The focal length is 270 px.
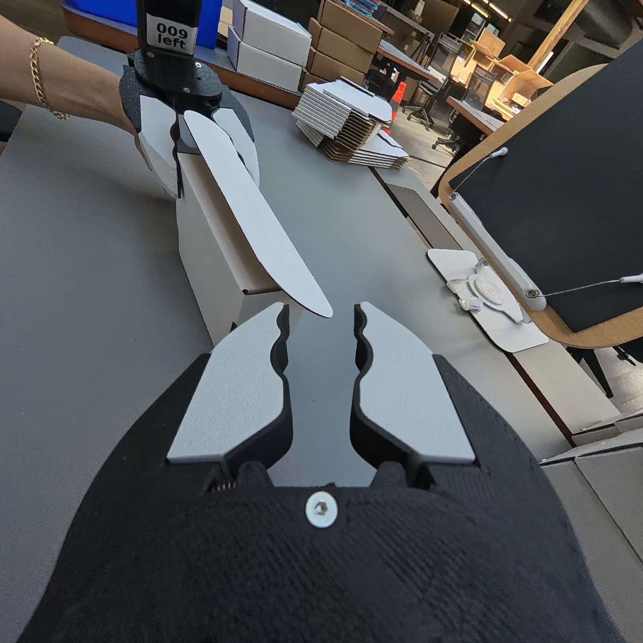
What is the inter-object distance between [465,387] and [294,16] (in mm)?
6016

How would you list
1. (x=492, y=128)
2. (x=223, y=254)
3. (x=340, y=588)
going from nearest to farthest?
(x=340, y=588), (x=223, y=254), (x=492, y=128)

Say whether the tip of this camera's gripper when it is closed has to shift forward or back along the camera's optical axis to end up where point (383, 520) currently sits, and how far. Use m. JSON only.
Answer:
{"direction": "back", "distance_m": 0.096}

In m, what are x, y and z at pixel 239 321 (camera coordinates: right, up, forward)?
(-0.055, 0.000, 0.182)

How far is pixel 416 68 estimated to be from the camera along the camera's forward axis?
2.578m

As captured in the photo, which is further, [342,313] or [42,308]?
[342,313]

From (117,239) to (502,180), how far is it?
0.491 m

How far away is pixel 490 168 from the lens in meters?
0.399

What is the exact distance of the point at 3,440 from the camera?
0.161 m

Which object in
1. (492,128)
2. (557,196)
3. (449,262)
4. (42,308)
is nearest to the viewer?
(42,308)

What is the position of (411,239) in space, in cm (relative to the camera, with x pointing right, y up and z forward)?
(17.0, 15.5, 51.2)

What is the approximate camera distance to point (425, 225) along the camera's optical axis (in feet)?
1.883

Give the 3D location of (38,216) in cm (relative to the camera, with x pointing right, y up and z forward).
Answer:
(-26.8, 10.0, 25.5)

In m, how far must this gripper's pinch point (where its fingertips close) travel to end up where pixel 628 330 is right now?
0.326

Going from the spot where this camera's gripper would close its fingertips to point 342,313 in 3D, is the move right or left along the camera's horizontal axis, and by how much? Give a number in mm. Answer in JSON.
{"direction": "right", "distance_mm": 25}

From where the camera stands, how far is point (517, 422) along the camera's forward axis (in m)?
0.329

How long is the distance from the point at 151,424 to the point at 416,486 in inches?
2.71

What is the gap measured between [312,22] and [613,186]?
78.3 centimetres

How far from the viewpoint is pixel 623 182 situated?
299 millimetres

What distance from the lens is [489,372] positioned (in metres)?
0.365

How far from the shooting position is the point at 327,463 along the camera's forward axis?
22.1cm

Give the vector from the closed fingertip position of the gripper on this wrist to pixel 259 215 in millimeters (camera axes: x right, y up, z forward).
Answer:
(-41, 62, 33)

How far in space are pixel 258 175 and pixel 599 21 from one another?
874.8cm

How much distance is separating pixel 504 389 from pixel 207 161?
0.413 metres

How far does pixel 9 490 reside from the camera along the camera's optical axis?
150 mm

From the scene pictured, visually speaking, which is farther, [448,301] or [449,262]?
[449,262]

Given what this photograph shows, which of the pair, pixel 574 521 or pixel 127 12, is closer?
pixel 574 521
